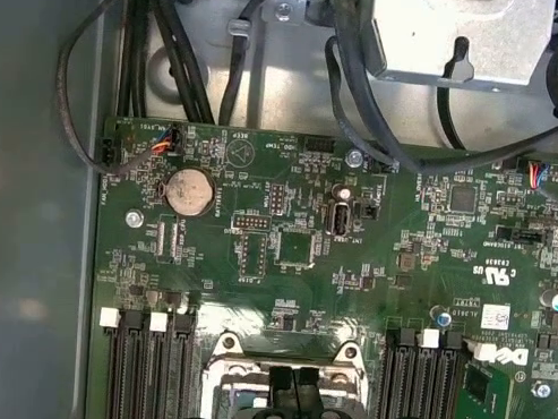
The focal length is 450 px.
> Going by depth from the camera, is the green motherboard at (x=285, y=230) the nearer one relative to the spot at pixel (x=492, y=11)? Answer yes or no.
No
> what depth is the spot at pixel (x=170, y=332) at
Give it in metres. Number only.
0.197
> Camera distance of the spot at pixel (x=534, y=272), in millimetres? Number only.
208
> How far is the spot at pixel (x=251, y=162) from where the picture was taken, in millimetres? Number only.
199
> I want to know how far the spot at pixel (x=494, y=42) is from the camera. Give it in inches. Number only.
4.6
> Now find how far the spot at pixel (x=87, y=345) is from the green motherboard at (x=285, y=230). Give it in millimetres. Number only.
103
